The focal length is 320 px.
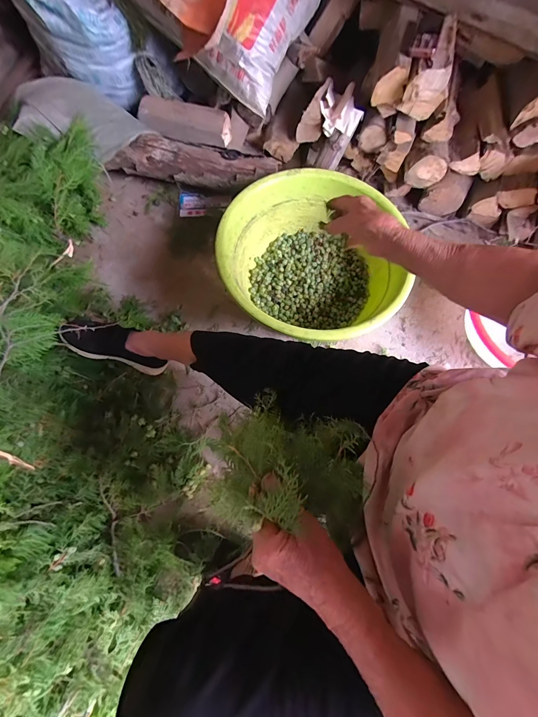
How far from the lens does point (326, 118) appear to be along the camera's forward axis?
78.9 centimetres

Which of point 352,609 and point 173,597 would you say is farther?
point 173,597

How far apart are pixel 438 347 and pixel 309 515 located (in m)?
0.718

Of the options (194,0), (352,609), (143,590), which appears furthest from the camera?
(194,0)

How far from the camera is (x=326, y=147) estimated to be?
838 millimetres

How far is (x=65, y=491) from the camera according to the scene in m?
0.666

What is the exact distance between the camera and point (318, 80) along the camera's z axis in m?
0.873

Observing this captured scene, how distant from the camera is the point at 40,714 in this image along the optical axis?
0.523 metres

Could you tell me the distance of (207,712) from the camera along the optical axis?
27.3 cm

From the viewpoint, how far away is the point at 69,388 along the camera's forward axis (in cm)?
71.1

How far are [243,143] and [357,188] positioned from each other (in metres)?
0.422

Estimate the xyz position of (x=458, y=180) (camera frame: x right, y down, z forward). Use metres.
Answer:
(0.526, -0.493, 0.859)

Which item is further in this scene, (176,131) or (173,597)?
(176,131)

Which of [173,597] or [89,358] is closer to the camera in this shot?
[173,597]

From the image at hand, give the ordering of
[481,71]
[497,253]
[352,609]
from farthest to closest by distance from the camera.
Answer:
[481,71]
[497,253]
[352,609]

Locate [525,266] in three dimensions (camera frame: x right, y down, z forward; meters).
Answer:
(0.278, -0.100, 0.336)

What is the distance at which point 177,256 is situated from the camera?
3.094ft

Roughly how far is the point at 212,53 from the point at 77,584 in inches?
45.38

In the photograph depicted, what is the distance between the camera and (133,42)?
822mm

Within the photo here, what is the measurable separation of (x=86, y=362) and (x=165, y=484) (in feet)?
1.119

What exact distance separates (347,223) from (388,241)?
6.3 centimetres

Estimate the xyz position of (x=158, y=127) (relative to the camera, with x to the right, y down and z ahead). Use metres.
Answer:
(-0.319, -0.669, 0.913)

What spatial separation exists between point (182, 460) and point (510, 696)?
0.640 meters
